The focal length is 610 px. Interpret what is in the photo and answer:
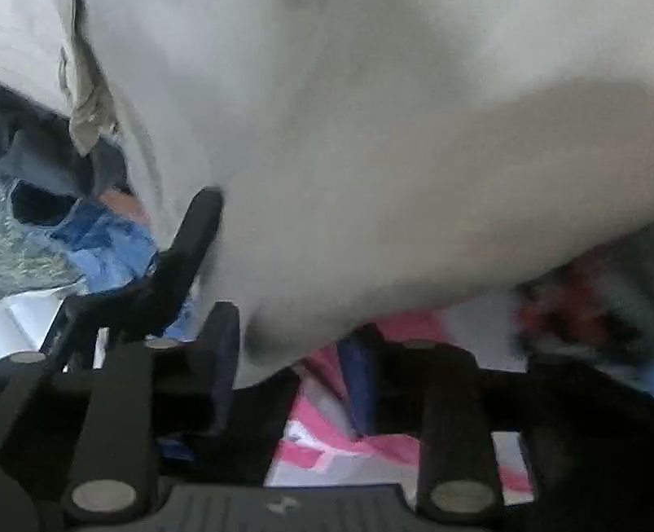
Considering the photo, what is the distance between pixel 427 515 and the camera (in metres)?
0.06

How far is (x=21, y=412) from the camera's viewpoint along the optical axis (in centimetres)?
7.5

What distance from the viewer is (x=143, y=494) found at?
2.43 inches

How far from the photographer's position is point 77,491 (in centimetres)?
6.1

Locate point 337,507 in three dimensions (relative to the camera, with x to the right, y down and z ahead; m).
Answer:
(0.001, 0.026, 0.062)

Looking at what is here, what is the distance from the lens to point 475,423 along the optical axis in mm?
80

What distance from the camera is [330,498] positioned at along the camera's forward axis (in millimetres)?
63

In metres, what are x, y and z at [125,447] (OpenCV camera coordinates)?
(-0.025, 0.023, 0.071)

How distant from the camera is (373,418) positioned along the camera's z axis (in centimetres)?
10.1

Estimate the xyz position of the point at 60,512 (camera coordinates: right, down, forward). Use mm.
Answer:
(-29, 28, 58)

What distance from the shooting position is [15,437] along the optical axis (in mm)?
70

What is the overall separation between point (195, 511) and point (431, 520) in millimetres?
25

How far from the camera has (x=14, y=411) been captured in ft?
0.24
